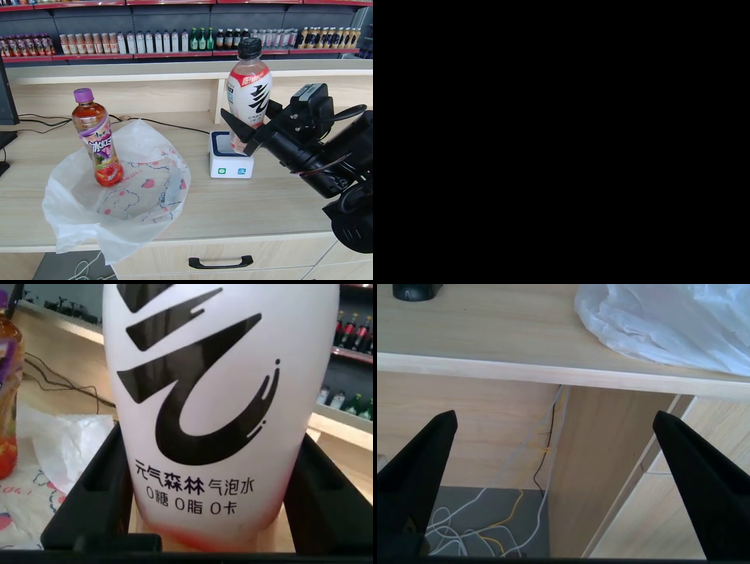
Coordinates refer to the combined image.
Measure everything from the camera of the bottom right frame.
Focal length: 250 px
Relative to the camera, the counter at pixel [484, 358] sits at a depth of 23.5 cm.
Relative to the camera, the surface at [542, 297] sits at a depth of 35.1 cm.
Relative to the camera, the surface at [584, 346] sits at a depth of 27.7 cm.
